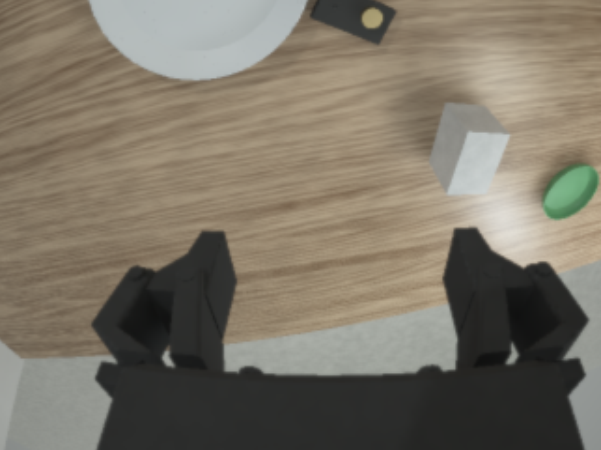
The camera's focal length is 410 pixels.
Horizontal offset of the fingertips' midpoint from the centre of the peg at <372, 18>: 8.0cm
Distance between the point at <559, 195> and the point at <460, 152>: 27.9cm
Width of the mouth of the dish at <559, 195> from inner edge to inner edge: 10.5cm
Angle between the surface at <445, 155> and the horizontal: 90 deg
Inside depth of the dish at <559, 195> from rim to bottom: 1.7cm
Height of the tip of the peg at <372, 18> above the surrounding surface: 0.8cm
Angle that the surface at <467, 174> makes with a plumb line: 90 deg
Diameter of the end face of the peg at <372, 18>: 1.9cm
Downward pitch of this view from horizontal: 45 deg
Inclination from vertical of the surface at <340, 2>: 89 deg
